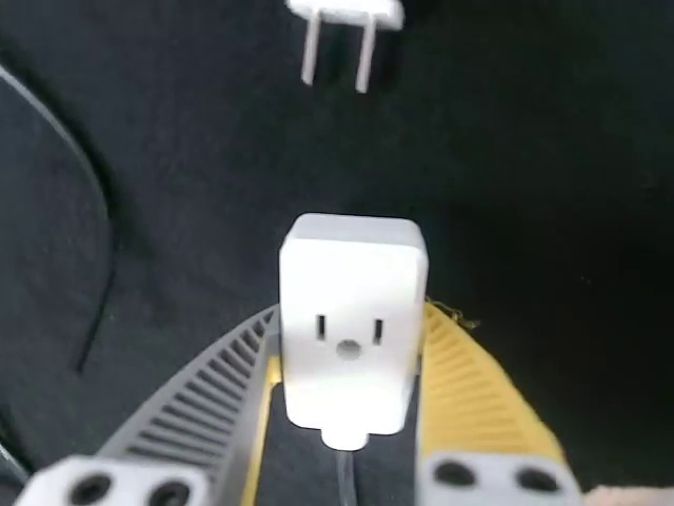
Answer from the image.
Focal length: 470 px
Is the outlet socket's width bigger than 2 centimeters? Yes
Along its longest axis, how long is the outlet socket? Tell me briefly. Taking its longest dimension, the outlet socket measures about 6 centimeters.
